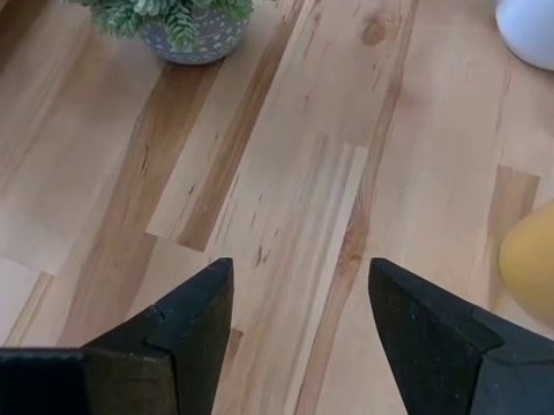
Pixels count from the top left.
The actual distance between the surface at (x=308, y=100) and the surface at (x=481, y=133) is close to 5.3 inches.
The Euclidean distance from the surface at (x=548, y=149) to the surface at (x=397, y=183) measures 4.8 inches.
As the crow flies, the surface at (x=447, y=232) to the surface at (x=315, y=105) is 5.3 inches.
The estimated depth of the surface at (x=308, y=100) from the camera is 11.5 inches.
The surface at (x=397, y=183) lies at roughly 10.7 inches from the camera.
